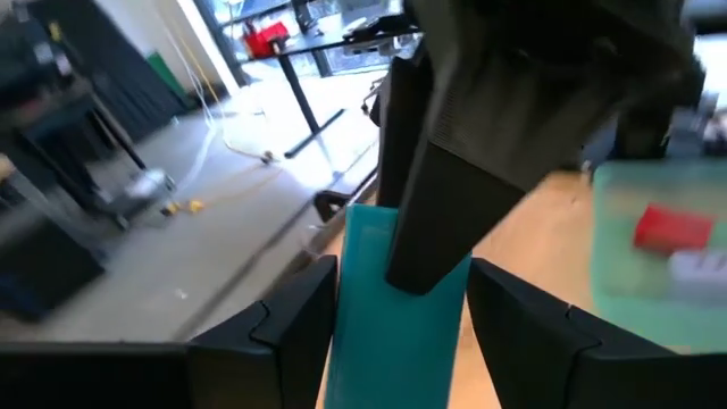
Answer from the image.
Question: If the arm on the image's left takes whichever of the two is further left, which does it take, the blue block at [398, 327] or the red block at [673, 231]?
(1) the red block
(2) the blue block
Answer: 2

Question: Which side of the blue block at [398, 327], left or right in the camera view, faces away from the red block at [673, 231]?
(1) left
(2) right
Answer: 1

